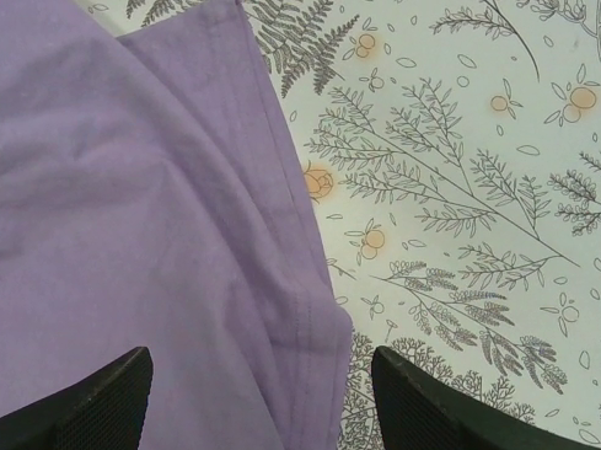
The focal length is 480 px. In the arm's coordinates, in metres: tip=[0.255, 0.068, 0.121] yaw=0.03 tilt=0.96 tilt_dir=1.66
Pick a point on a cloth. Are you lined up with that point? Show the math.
Cloth: pixel (90, 197)
Spot straight below the gripper: (280, 349)
Offset right in the picture ≈ -0.108 m
Offset up in the picture ≈ 0.084 m
Picture right, in the arm's axes = (cos(yaw), sin(yaw)) = (cos(0.03), sin(0.03)) = (1.000, 0.030)
Picture up, in the arm's axes = (-sin(yaw), cos(yaw)) = (-0.030, 1.000)
Move = offset right * picture right + offset up * picture up = -0.108 * (1.000, 0.030) + 0.084 * (-0.030, 1.000) = (-0.111, 0.081) m
New position = tip + move = (0.255, 0.068) + (-0.111, 0.081) = (0.144, 0.149) m
Distance to move = sqrt((-0.111)^2 + 0.081^2) = 0.137 m
Lined up (within 0.02 m)? 0.137 >= 0.02, so no
